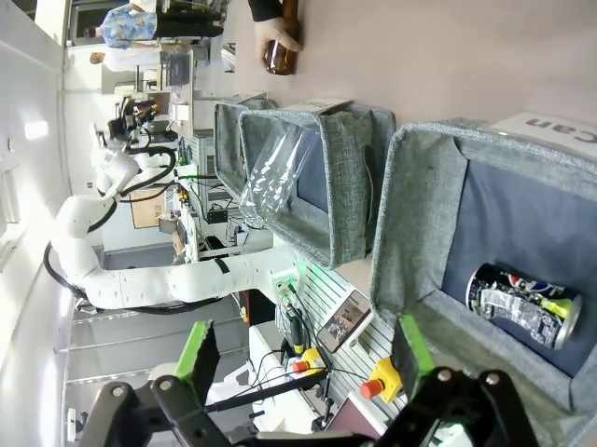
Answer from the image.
The surface at <75, 115> is less than 2000 mm from camera, true?
A. Yes B. No

B

Is the surface at <512, 156> less than 210 mm from the camera?
A. No B. Yes

A

Is it the case that the surface at <423, 398> is closer to the camera than the surface at <386, 413>?
A. No B. Yes

B

what depth is the surface at <151, 73> at
A. 8146 mm B. 4070 mm

B

Find the distance between the surface at <512, 156> and the surface at <414, 292>.
A. 54 mm B. 399 mm C. 105 mm D. 205 mm

D

